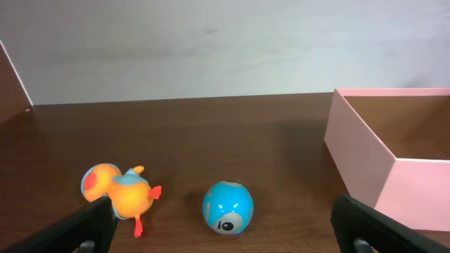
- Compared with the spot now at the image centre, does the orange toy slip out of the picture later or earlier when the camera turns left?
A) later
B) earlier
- A)
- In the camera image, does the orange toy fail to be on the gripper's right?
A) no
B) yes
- B)
